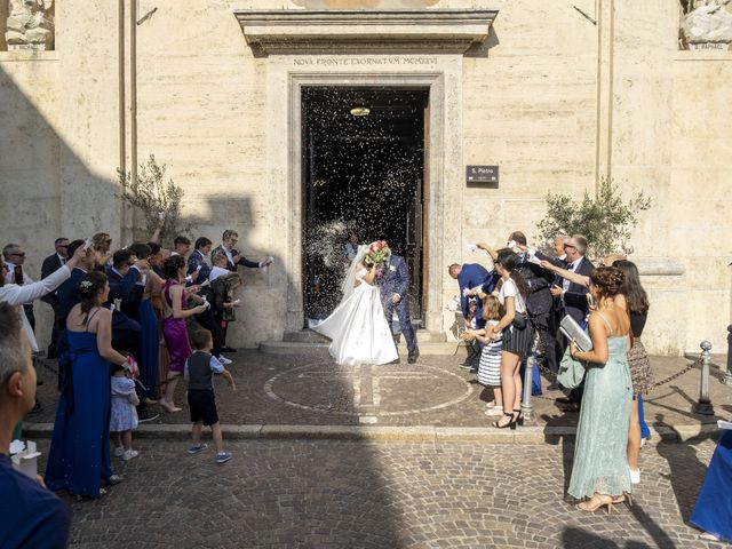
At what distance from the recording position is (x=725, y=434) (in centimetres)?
427

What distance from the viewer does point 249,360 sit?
9680 millimetres

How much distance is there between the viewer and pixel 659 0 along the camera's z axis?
10.1 m

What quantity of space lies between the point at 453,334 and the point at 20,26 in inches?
373

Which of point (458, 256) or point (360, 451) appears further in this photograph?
point (458, 256)

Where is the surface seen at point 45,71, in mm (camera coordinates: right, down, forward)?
(-5710, -3613, 10414)

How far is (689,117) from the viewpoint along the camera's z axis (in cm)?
1038

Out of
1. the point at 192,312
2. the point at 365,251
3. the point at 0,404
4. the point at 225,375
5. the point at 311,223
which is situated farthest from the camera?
the point at 311,223

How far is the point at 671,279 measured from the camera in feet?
33.1

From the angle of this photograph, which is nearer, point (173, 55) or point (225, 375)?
point (225, 375)

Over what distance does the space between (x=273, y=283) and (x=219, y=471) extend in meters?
5.67

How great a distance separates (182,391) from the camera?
777 cm

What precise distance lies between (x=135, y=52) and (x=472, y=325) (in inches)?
304

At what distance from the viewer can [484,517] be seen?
14.6 feet

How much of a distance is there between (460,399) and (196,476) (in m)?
3.50

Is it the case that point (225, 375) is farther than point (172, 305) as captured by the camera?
No

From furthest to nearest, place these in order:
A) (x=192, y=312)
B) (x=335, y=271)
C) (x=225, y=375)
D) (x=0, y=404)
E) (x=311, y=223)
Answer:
(x=335, y=271)
(x=311, y=223)
(x=192, y=312)
(x=225, y=375)
(x=0, y=404)

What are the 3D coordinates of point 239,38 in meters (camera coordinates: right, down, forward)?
(-2.27, -4.24, 10.52)

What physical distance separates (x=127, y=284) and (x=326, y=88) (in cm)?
623

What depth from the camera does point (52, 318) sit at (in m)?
10.7

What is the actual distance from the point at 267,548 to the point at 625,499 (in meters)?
2.86

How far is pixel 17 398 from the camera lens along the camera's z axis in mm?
1597

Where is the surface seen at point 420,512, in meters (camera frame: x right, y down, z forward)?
(0.42, 1.84, 4.52)
